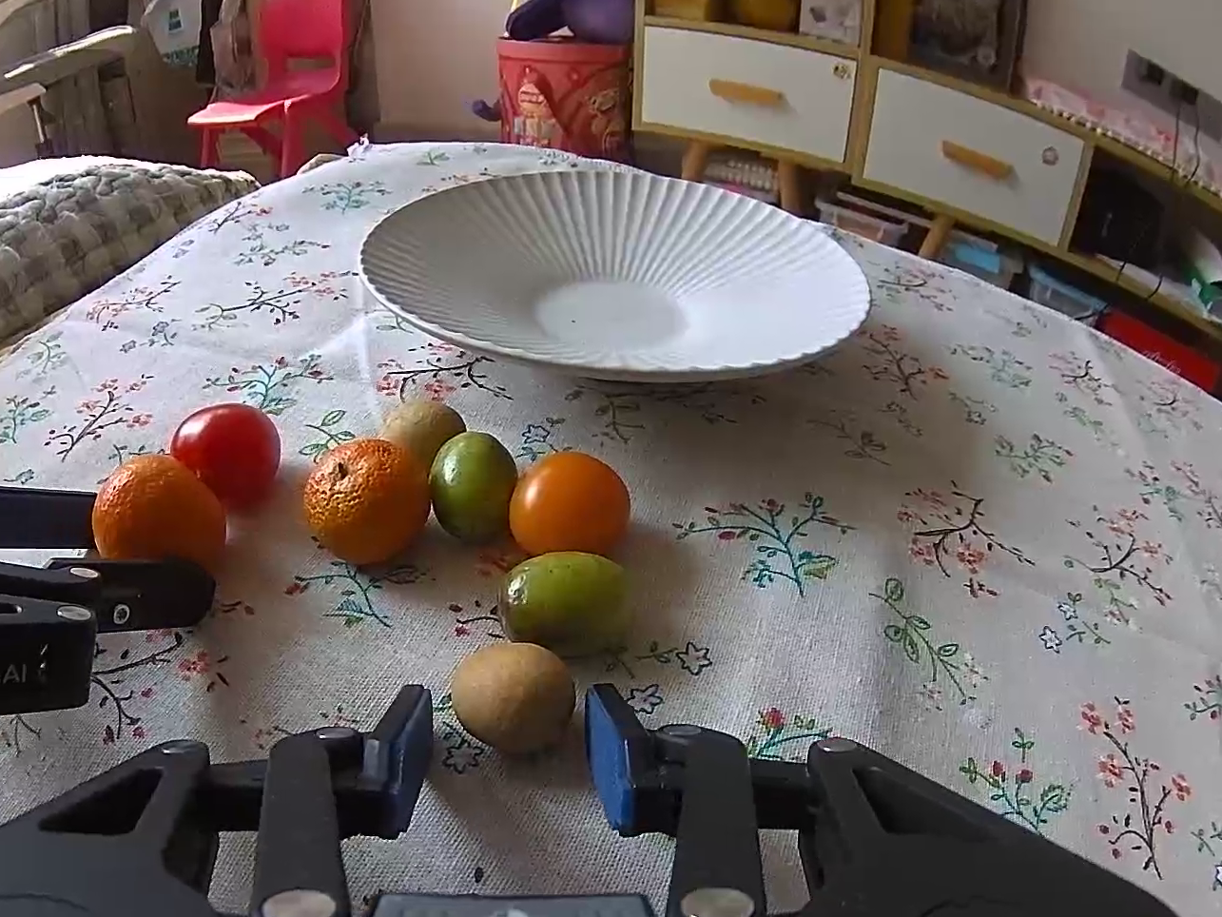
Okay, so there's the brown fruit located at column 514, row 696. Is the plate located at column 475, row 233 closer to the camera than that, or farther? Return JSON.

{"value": "farther"}

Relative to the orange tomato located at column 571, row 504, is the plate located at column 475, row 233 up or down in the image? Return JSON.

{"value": "up"}

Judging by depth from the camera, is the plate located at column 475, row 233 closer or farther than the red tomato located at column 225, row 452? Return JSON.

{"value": "farther"}

